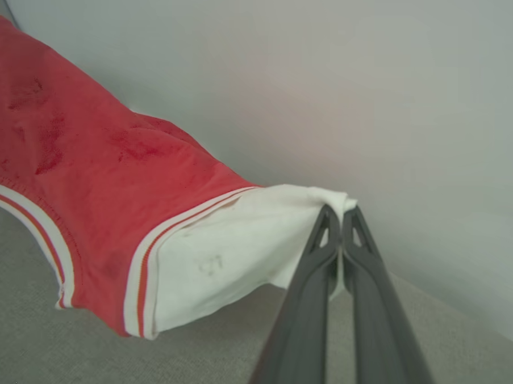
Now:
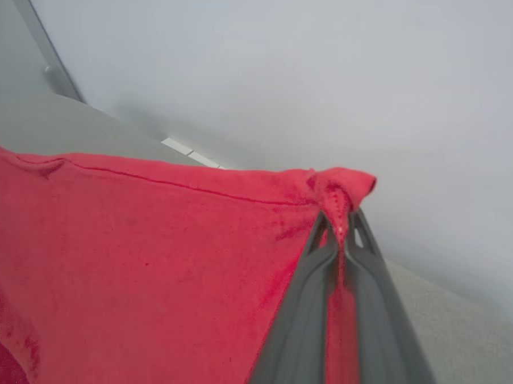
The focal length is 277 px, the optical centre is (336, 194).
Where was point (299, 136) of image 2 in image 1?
[280, 112]
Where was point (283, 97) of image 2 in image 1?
[264, 62]
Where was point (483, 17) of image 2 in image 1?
out of view
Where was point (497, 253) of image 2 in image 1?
[490, 257]
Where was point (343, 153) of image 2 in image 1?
[328, 134]
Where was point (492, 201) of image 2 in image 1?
[491, 198]
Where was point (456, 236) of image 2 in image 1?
[446, 236]
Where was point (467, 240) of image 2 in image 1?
[458, 242]
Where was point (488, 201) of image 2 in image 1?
[486, 199]
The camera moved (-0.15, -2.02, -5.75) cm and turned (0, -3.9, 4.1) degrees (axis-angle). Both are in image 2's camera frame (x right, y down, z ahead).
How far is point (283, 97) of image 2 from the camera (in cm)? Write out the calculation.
Same point in image 1: (264, 62)
Lens distortion: small
Without the rotation = (264, 62) rotated by (0, 3.9, -4.1) degrees = (275, 69)
Parallax in y = 69 - 97 = -28 px
Pixels from centre = 69 - 194 = -125 px
Depth = (focal length * move down - pixels from centre * move ahead) / parallax = (277 * (-2.02) - (-125) * (-5.75)) / (-28) = (-559.54 - 718.75) / (-28) = -1278.29 / (-28) = 45.7 cm
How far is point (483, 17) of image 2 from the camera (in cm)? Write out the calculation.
Same point in image 1: out of view, so can't triangulate
Depth ≈ 29.0 cm
